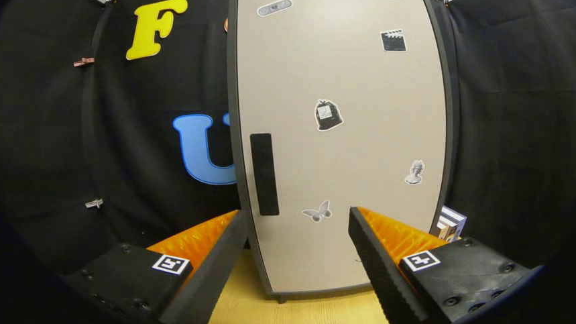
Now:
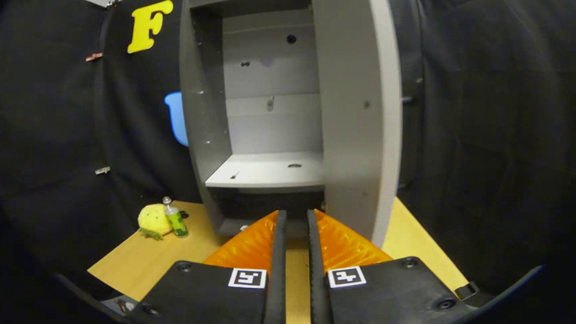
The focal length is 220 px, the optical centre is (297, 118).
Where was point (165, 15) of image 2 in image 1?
[177, 14]
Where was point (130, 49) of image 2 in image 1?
[129, 55]
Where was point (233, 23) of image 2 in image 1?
hidden
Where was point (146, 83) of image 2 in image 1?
[146, 99]
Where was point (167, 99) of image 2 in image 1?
[177, 122]
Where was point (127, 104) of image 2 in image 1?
[123, 123]
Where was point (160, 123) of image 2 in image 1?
[164, 149]
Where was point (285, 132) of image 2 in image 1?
hidden
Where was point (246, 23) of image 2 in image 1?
hidden
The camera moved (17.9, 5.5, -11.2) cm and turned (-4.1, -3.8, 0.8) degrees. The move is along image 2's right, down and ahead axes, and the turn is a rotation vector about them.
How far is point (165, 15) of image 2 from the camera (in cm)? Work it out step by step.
Same point in image 1: (177, 14)
Lens distortion: too large to triangulate
Estimated depth ≈ 80.4 cm
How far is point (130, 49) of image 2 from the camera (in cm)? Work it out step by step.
Same point in image 1: (129, 55)
Lens distortion: too large to triangulate
Estimated depth ≈ 78.8 cm
